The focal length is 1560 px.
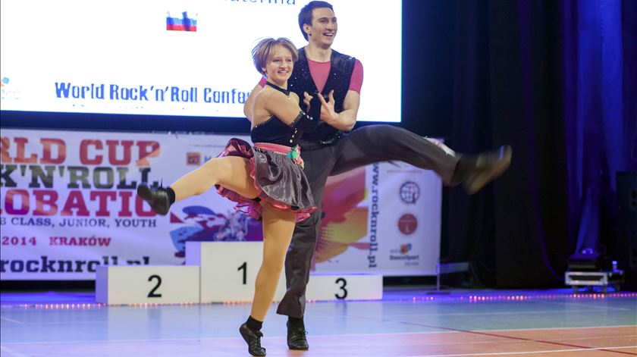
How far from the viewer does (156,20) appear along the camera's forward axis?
1168 centimetres

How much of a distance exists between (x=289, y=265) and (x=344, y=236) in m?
6.02

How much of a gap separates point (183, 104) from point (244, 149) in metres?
6.04

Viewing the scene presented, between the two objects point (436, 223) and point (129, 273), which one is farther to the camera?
point (436, 223)

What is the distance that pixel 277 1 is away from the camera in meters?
12.0

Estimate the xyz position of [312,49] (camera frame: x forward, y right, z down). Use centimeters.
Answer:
(711, -3, -59)

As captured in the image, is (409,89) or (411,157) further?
(409,89)

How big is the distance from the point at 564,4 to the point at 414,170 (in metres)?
2.02

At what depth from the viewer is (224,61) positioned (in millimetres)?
11892

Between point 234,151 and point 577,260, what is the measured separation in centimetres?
735

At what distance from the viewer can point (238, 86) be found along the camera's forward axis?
1194 centimetres

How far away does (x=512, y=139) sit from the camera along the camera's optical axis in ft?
43.9

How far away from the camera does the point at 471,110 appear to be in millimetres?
13684

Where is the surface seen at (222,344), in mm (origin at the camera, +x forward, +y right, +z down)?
(6810, -419, 726)

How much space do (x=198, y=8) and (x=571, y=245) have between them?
14.0 ft

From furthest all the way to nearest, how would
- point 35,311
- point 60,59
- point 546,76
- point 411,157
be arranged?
1. point 546,76
2. point 60,59
3. point 35,311
4. point 411,157

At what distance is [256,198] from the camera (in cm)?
602

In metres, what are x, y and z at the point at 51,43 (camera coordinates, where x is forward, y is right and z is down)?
(11.40, -1.96, -0.99)

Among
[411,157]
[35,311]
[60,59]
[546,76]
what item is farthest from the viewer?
[546,76]

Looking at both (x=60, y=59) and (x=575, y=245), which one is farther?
(x=575, y=245)

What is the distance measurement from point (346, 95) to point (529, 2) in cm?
684

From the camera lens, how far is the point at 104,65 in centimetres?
1153

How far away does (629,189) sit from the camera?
12846 millimetres
